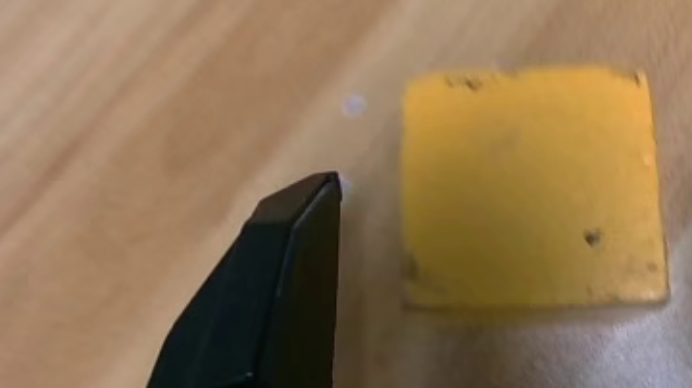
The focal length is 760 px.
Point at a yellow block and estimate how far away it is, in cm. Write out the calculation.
Location: (529, 193)
Opposite edges: (403, 193), (658, 183)
Size in pixels = √((658 − 403)² + (193 − 183)²) = 255 px
True size ≈ 3.9 cm
Distance = focal length × true size ÷ size in pixels = 760 × 3.9 ÷ 255 = 11.6 cm
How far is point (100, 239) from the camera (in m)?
0.157
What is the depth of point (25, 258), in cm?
15.7
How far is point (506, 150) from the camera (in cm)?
11.7
